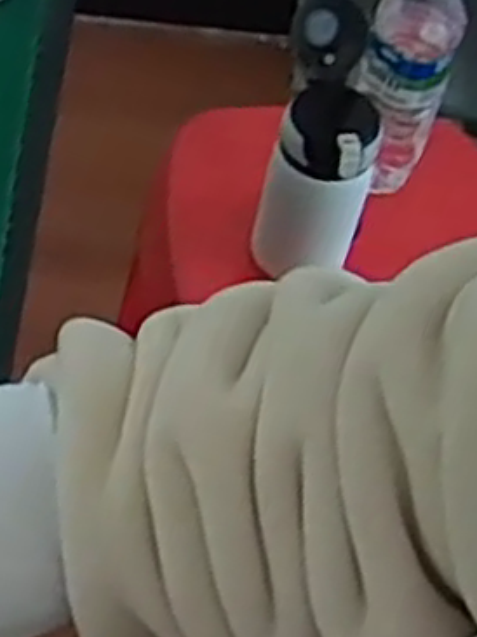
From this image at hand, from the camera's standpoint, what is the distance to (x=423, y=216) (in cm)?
110.3

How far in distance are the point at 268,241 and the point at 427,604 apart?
22.45 inches

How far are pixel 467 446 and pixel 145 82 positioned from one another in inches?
53.18

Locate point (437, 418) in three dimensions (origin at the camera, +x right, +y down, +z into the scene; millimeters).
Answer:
(52, 26, 314)

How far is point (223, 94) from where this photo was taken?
167.5cm

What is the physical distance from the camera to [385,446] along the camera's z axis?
1.052ft

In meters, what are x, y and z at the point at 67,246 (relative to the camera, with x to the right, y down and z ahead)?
(-0.221, -0.093, 1.507)

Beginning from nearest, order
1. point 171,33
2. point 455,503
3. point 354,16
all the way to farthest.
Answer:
1. point 455,503
2. point 354,16
3. point 171,33

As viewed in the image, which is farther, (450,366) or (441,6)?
(441,6)

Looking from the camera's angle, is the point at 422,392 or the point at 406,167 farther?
the point at 406,167

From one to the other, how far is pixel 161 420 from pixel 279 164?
1.597ft

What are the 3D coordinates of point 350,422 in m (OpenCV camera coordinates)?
(0.030, 0.028, 0.325)

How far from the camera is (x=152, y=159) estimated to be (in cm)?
159.3

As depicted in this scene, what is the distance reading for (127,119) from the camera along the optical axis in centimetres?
157.7

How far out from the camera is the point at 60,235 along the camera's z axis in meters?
1.50

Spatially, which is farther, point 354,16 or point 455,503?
point 354,16

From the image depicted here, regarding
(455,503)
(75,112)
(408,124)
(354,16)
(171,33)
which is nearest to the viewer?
(455,503)

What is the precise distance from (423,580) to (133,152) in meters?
1.30

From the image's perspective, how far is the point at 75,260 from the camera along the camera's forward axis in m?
1.51

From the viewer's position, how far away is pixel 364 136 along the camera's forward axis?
81.1 cm

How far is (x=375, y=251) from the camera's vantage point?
1.11 meters

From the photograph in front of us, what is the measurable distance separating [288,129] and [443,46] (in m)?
0.16

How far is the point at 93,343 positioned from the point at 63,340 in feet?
0.05
